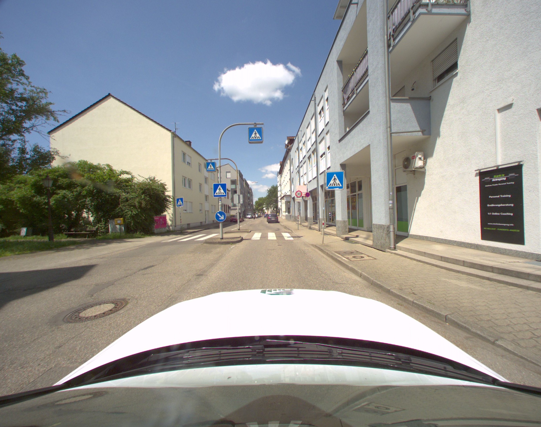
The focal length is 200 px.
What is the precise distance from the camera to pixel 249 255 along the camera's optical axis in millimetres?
7278

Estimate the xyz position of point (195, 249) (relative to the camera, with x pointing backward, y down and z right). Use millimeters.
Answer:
(-8864, 1589, -3463)

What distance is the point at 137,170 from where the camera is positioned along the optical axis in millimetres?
19603

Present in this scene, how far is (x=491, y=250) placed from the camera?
520 centimetres

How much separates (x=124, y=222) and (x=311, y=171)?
52.0ft

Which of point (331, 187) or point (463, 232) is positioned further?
point (331, 187)

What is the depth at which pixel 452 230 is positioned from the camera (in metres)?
6.34

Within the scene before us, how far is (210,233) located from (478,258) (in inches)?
606

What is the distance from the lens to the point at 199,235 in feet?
49.2

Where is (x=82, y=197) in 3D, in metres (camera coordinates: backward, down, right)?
(-15.48, -1.09, -14.70)

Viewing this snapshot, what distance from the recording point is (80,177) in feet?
51.2

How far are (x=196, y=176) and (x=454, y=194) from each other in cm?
2606

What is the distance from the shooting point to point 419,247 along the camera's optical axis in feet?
20.3

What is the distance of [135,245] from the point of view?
1135 centimetres

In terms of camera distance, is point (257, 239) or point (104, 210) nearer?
point (257, 239)

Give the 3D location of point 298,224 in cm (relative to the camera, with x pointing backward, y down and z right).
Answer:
(-2429, 143, 293)

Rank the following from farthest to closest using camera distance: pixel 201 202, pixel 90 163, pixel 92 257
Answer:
pixel 201 202 → pixel 90 163 → pixel 92 257

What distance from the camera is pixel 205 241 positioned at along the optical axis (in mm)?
10578

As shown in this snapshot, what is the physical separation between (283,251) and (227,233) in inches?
334

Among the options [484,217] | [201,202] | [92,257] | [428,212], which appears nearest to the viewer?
[484,217]

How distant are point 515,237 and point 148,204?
1854 centimetres

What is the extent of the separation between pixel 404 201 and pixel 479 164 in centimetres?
342

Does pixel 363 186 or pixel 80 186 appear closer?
pixel 363 186
